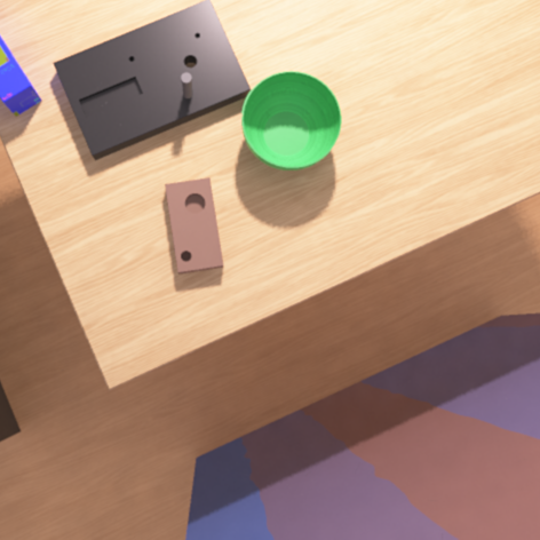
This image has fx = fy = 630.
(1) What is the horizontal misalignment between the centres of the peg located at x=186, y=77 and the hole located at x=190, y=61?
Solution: 38 millimeters
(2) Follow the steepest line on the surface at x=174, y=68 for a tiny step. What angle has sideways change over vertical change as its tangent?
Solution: 90°
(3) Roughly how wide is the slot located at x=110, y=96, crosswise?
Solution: 22 millimeters
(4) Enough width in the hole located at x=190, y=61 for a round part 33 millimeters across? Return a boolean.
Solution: false
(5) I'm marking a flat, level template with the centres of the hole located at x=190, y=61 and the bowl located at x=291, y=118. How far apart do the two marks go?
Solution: 133 millimeters
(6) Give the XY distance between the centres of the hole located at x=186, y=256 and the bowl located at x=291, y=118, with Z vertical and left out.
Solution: 181 millimeters
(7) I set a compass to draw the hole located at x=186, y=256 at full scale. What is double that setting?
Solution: 12 millimeters
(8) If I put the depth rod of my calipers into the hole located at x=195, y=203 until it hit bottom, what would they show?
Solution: 9 millimeters
